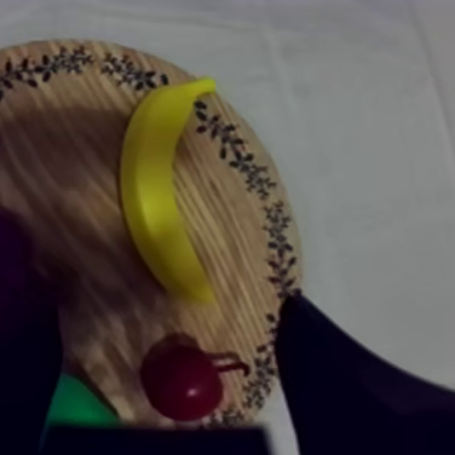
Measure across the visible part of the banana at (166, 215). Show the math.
Actual span ≈ 12.6 cm
Edges: (166, 288), (167, 86)
Apparent span = √((167 - 166)² + (288 - 86)²) = 202 px
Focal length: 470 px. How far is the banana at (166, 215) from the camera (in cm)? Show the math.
Depth = focal length · actual span / apparent span = 470 · 12.6 / 202 = 29.3 cm
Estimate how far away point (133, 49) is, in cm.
30.6
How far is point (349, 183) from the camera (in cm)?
36.5
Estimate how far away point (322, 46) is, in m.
0.366
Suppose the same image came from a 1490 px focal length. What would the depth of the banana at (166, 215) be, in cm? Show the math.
Depth = focal length · actual span / apparent span = 1490 · 12.6 / 202 = 92.9 cm
